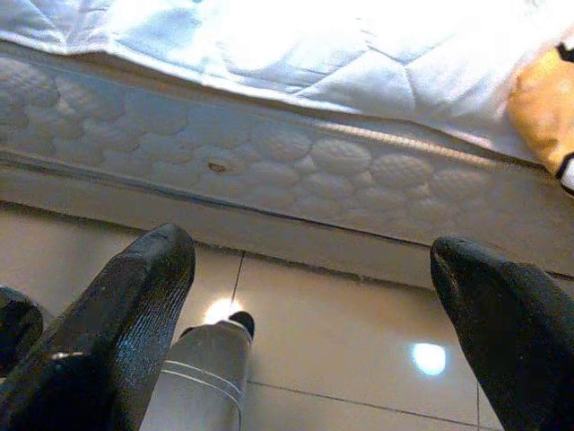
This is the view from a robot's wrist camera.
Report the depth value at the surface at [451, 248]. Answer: 9.4 cm.
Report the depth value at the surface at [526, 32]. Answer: 29.9 cm.
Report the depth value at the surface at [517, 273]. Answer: 7.2 cm.
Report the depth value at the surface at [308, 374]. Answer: 71.1 cm.
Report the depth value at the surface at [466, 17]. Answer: 30.1 cm.
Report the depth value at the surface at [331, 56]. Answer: 30.9 cm.
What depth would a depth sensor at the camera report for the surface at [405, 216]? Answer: 49.0 cm.
